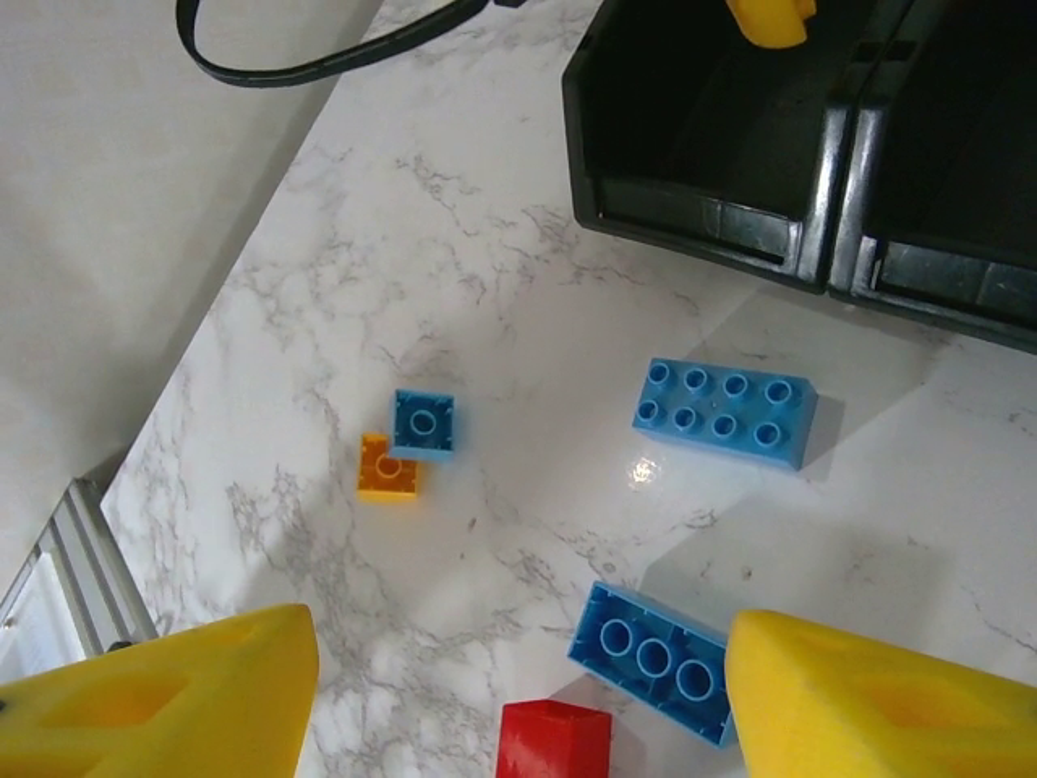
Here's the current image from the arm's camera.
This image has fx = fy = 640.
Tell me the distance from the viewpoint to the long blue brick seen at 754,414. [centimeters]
23.6 centimeters.

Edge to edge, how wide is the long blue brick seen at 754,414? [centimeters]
Roughly 3.1 centimeters.

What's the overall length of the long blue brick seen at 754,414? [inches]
Estimated 2.6 inches.

